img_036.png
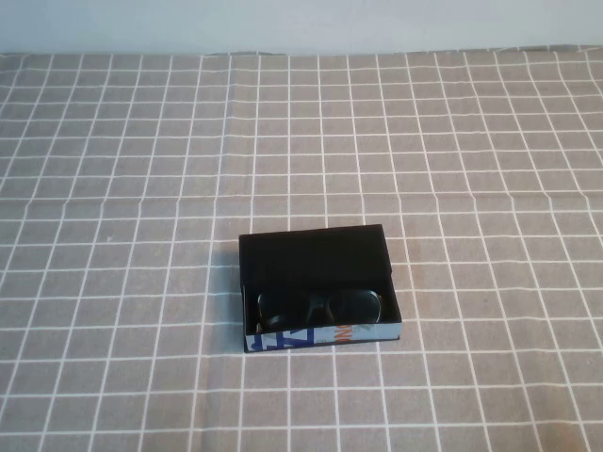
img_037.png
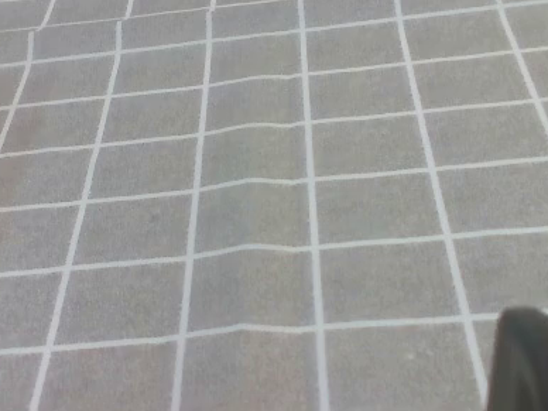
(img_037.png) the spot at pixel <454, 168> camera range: 352 millimeters
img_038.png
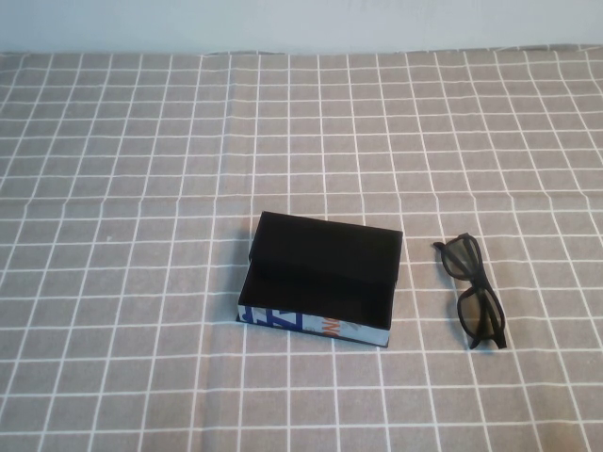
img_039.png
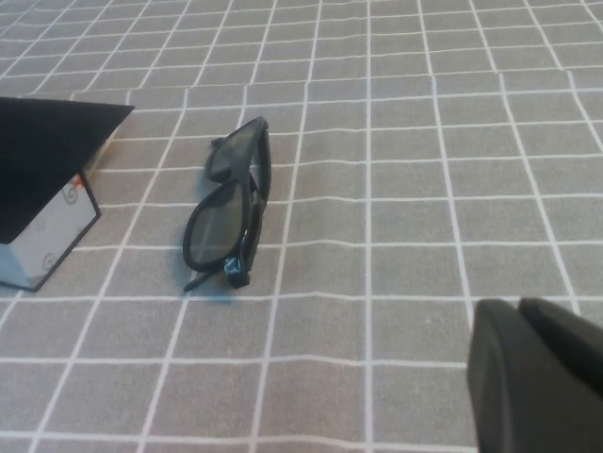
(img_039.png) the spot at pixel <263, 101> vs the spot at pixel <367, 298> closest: the spot at pixel <367, 298>
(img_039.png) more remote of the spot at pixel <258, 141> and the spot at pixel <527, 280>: the spot at pixel <258, 141>
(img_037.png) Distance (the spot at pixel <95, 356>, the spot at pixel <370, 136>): 155 millimeters
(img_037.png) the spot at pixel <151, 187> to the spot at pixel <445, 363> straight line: 148 millimeters
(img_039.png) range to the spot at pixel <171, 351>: 278 millimeters
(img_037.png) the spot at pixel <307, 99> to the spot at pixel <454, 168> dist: 81 millimeters
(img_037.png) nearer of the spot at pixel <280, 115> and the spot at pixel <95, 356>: the spot at pixel <95, 356>
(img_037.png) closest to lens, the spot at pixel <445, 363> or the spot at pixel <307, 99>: the spot at pixel <445, 363>
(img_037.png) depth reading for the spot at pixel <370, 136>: 372 millimeters
